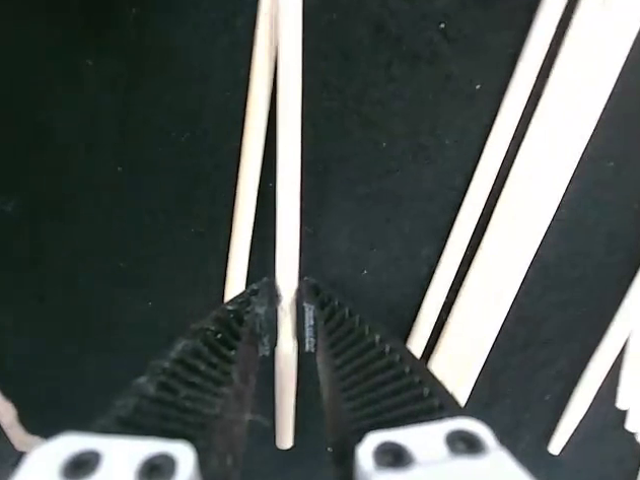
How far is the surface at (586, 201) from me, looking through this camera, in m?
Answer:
0.14 m.
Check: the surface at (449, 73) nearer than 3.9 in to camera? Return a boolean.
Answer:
False
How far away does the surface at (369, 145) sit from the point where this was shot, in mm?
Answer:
130 mm.
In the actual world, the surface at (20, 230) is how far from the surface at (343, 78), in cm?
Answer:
10 cm.
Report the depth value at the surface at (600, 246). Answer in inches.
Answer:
6 in.
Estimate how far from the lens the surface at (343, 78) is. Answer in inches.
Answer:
5 in.
